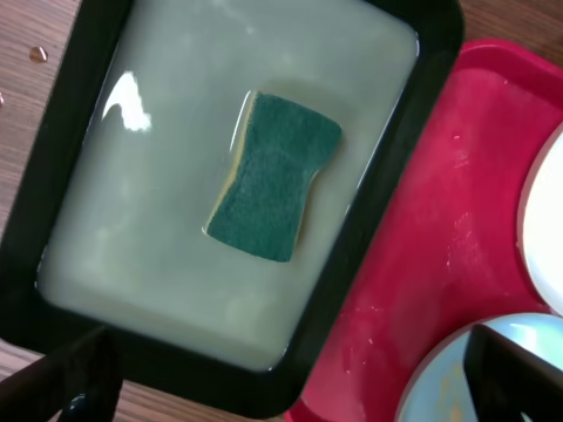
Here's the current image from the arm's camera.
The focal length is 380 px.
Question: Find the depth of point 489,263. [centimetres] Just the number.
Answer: 27.0

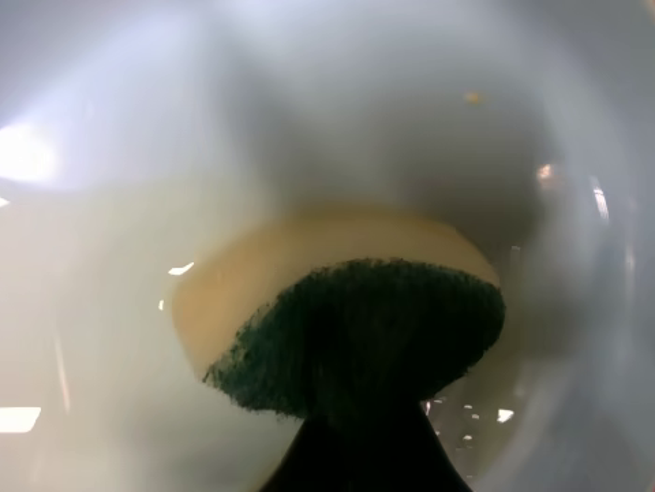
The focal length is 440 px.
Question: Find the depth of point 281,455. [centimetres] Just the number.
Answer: 10.1

